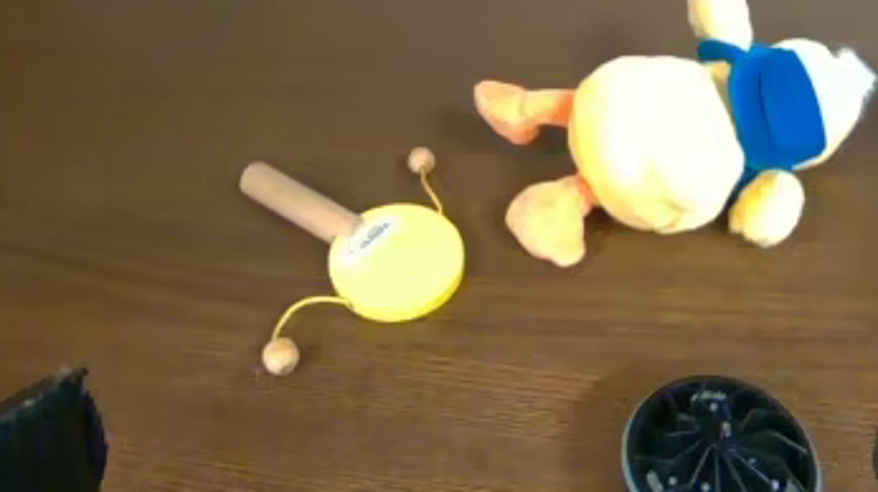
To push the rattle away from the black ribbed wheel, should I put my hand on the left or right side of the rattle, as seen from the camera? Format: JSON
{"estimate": "right"}

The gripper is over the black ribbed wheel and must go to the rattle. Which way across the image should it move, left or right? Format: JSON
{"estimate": "left"}

